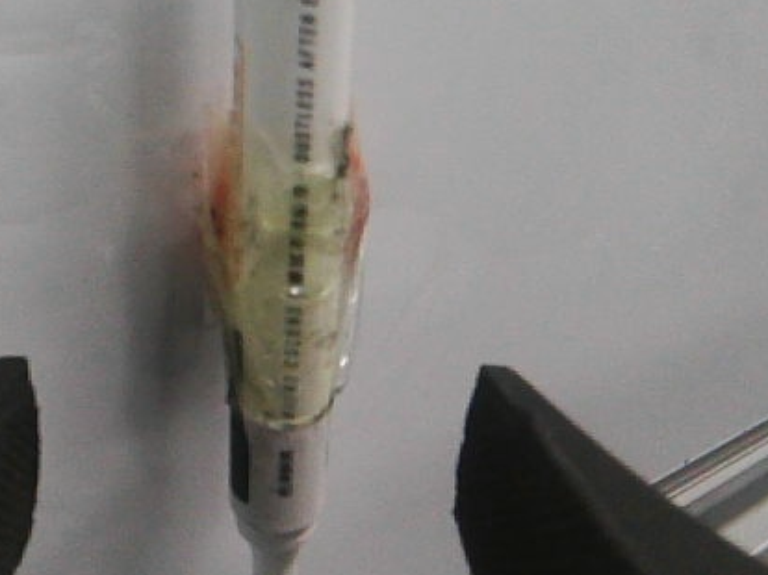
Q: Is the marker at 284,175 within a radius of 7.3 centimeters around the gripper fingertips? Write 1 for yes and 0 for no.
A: 1
